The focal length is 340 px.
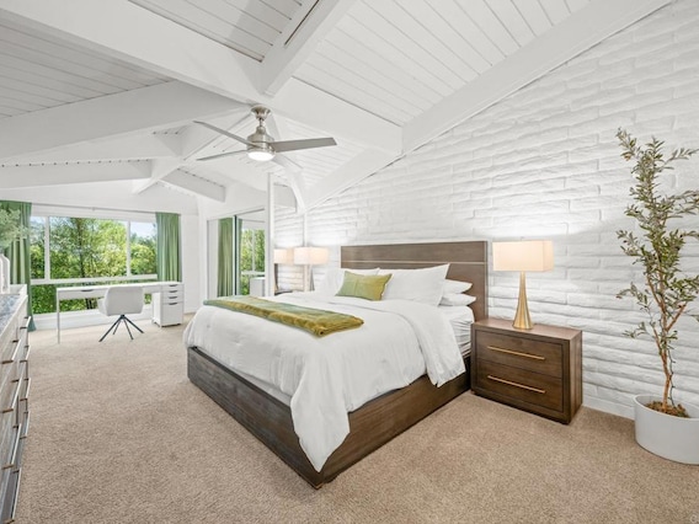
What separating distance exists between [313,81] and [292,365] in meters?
2.34

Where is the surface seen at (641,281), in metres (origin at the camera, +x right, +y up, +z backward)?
(2.14, -0.14, -2.59)

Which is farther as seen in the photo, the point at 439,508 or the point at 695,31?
the point at 695,31

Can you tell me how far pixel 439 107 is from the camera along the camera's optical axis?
3.60 metres

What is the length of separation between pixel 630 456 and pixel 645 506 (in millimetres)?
484

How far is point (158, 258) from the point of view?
6.64m

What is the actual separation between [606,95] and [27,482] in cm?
463

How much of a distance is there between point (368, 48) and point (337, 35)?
0.29 metres

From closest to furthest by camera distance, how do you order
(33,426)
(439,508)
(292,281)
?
(439,508) → (33,426) → (292,281)

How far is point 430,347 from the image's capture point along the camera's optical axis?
2.50m

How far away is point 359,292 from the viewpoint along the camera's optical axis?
354 cm

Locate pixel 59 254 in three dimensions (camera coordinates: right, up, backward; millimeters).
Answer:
(-5111, 140, -5704)

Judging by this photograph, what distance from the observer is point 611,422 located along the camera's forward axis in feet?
8.42

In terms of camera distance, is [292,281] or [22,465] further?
[292,281]

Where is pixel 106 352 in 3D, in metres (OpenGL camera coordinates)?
(-3.10, -1.15, -4.14)

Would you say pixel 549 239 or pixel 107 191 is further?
pixel 107 191

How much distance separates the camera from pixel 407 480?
6.12ft

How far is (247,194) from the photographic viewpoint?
589cm

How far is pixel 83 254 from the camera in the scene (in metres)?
5.93

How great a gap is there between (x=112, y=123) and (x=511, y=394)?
385 centimetres

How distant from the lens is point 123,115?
261 cm

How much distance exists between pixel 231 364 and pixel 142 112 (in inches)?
83.1

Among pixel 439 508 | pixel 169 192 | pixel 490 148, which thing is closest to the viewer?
pixel 439 508
